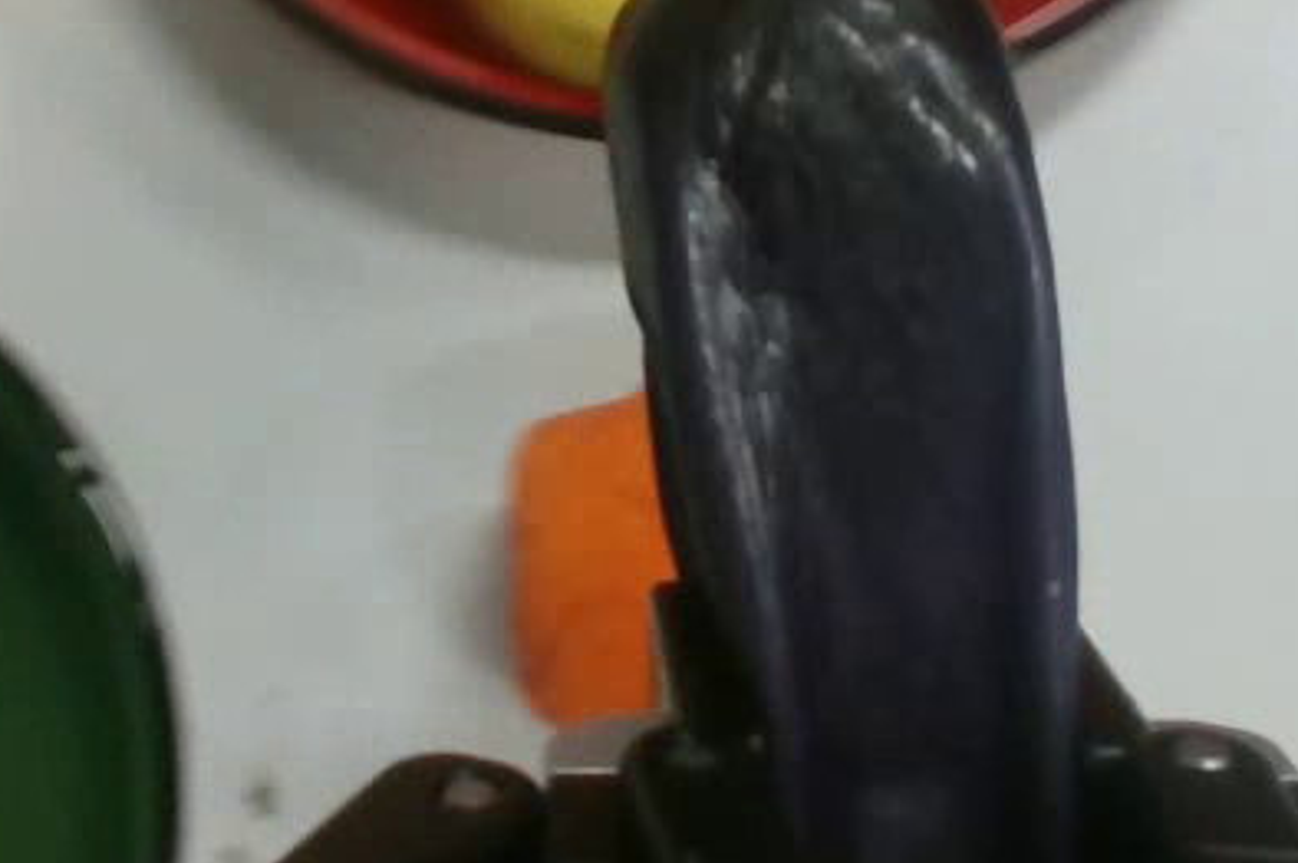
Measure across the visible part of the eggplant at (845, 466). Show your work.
Real size: about 3.0 cm
Edges: (664, 493), (1068, 435)
Size in pixels = sqrt((1068 - 664)^2 + (493 - 435)^2) = 408 px
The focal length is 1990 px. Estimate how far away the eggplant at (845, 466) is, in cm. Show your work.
Distance from the camera = focal length * real size / size in pixels = 1990 * 3.0 / 408 = 14.6 cm
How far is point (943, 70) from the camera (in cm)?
14.9
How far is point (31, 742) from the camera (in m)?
0.363
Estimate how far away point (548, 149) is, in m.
0.388
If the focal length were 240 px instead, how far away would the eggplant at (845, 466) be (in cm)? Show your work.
Distance from the camera = focal length * real size / size in pixels = 240 * 3.0 / 408 = 1.8 cm
